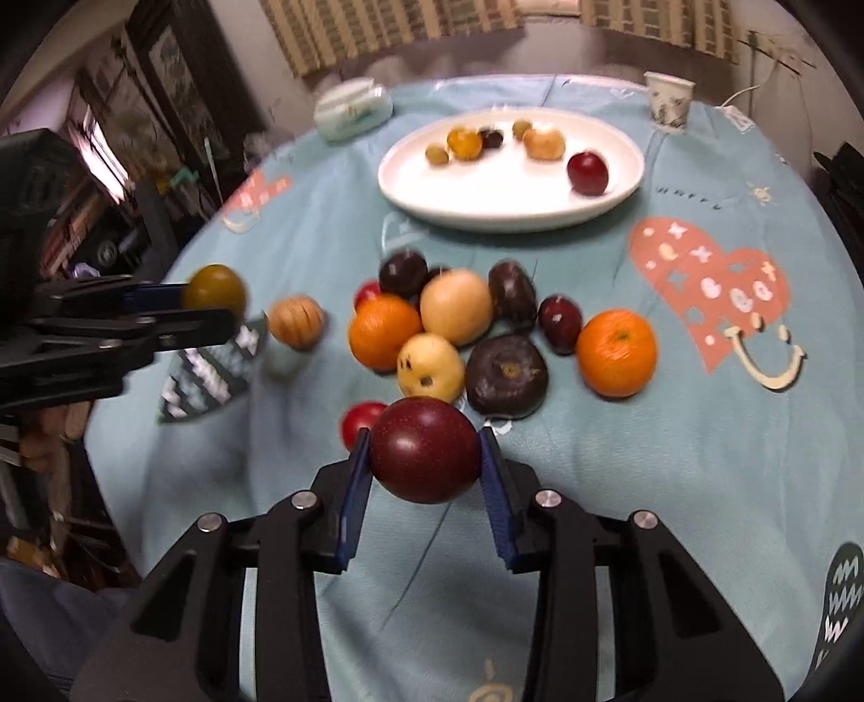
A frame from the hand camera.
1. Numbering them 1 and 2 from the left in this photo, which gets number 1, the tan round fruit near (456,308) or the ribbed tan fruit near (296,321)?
the ribbed tan fruit
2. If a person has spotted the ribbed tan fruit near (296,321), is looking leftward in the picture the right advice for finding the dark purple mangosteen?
no
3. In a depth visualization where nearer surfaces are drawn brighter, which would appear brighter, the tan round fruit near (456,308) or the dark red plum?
the dark red plum
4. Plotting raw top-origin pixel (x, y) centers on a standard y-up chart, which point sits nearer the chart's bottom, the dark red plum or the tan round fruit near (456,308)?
the tan round fruit
